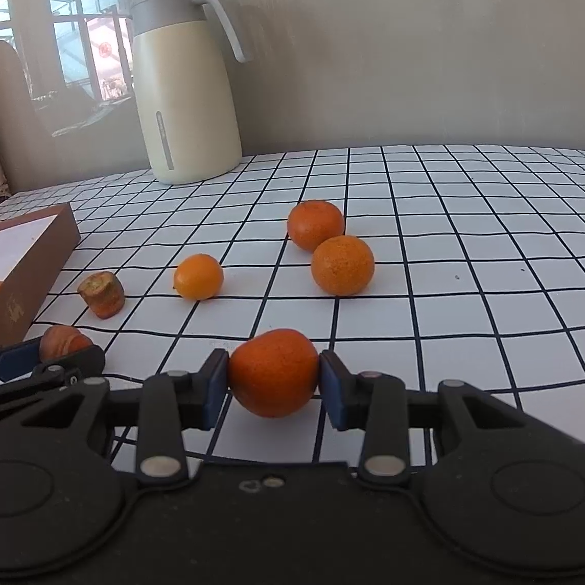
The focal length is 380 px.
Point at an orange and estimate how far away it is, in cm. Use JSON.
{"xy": [275, 372], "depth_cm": 12.4}
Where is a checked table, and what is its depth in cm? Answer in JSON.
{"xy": [514, 253], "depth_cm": 24.5}
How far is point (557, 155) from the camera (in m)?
0.42
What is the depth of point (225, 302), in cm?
25.2
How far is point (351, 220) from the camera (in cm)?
32.8
